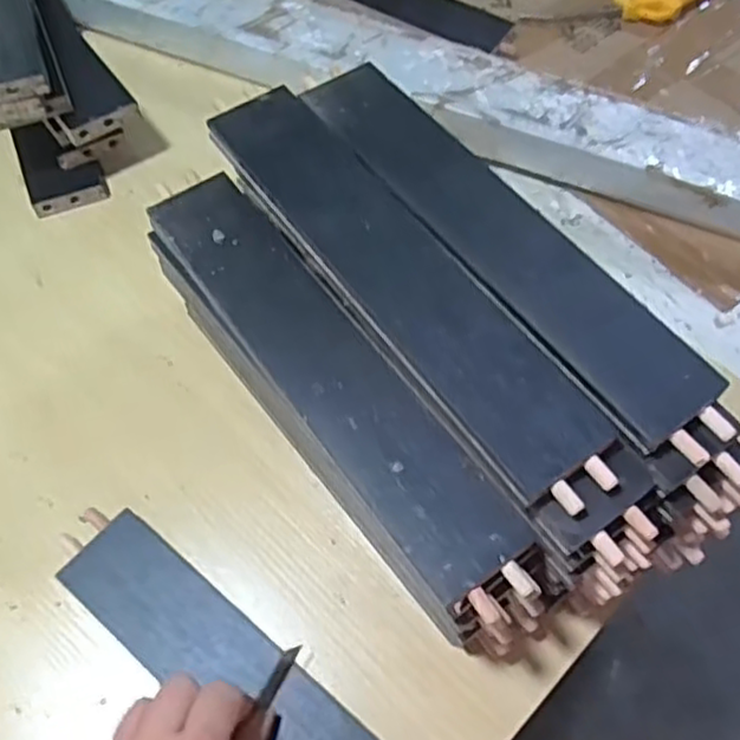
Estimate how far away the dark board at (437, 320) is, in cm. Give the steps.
Opposite edges: (248, 102), (573, 471)
Physical span: about 25.6 cm
Span in pixels = sqrt((573 - 248)^2 + (471 - 102)^2) = 492 px
Focal length: about 770 px
Depth = focal length * physical span / span in pixels = 770 * 25.6 / 492 = 40.1 cm
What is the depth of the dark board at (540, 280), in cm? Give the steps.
Opposite edges: (320, 85), (691, 421)
Physical span: about 26.9 cm
Span in pixels = sqrt((691 - 320)^2 + (421 - 85)^2) = 501 px
Depth = focal length * physical span / span in pixels = 770 * 26.9 / 501 = 41.3 cm
